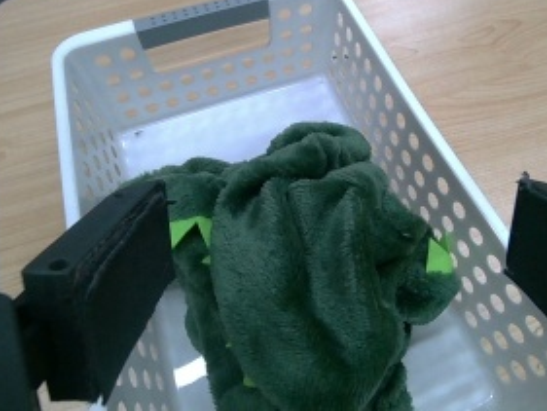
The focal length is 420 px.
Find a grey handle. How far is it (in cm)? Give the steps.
Location: (209, 16)
Edge pixels: (139, 35), (267, 2)
Apparent span = √((267 - 139)² + (35 - 2)²) = 132 px
Physical span ≈ 7.7 cm
Distance = focal length · physical span / apparent span = 420 · 7.7 / 132 = 24.5 cm
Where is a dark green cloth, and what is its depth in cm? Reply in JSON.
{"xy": [308, 285], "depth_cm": 15.0}
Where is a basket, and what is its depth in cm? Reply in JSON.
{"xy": [145, 115], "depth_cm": 28.6}
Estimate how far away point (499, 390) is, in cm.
20.5
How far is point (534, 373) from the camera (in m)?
0.178
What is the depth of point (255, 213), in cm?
16.3
